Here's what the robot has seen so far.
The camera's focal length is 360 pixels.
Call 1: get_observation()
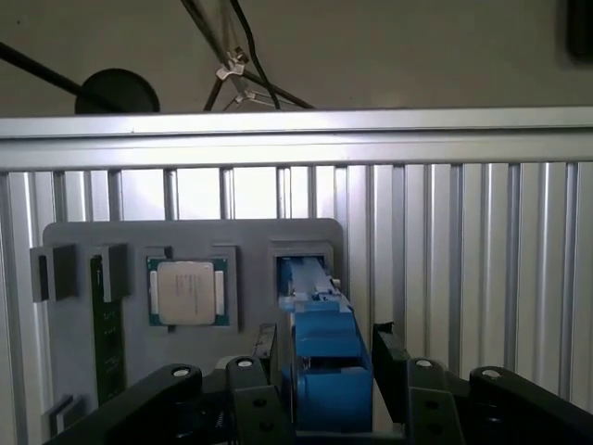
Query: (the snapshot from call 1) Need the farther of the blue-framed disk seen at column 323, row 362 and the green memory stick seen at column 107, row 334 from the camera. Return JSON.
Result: {"estimate": "green memory stick"}
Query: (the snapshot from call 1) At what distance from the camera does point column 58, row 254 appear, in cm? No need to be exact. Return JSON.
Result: {"estimate_cm": 23}
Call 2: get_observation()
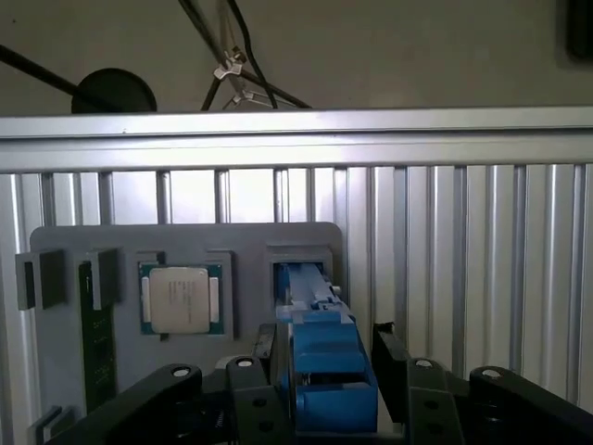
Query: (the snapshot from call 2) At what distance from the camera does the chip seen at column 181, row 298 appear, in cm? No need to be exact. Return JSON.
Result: {"estimate_cm": 23}
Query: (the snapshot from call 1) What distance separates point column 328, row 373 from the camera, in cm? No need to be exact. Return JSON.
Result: {"estimate_cm": 11}
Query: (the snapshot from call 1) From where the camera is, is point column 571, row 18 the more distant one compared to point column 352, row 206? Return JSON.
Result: {"estimate": true}
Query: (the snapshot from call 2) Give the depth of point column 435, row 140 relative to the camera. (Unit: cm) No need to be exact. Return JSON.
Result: {"estimate_cm": 24}
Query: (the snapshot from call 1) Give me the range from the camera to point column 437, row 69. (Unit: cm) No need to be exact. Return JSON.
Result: {"estimate_cm": 105}
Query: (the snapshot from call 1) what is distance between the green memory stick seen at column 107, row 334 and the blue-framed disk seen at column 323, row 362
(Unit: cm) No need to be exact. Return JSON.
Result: {"estimate_cm": 18}
